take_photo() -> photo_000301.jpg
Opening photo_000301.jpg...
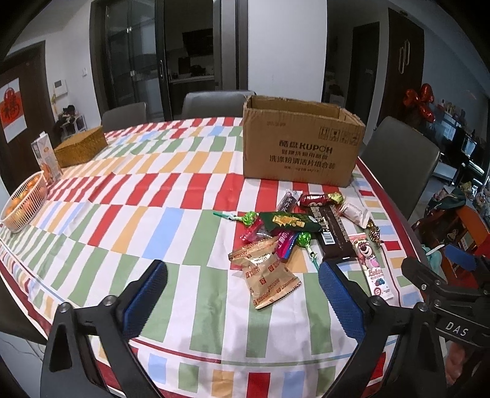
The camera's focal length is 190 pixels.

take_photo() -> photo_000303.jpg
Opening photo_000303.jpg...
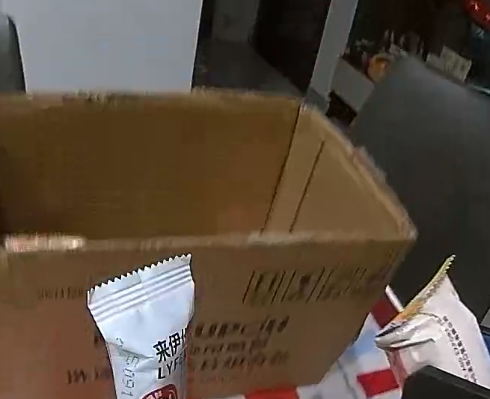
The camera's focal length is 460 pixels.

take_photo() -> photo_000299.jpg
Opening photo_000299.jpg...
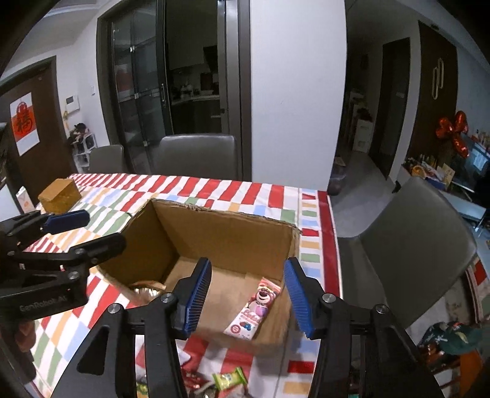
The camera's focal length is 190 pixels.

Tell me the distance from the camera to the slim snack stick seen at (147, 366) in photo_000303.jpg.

3.9 inches

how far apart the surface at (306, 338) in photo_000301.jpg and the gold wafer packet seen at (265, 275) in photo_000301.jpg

3.6 inches

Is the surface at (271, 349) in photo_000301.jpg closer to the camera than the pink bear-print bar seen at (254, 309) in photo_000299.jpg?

yes

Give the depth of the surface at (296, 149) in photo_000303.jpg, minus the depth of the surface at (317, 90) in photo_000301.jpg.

-33.7 inches

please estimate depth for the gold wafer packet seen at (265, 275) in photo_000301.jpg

8.0 inches

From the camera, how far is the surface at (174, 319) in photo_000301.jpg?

7.3 inches

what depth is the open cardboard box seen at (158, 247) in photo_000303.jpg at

7.0 inches

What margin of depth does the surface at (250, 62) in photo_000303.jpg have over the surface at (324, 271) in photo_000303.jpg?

119.9 inches

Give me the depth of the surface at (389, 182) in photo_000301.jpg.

25.5 inches

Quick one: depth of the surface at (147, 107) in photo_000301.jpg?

30.5 inches

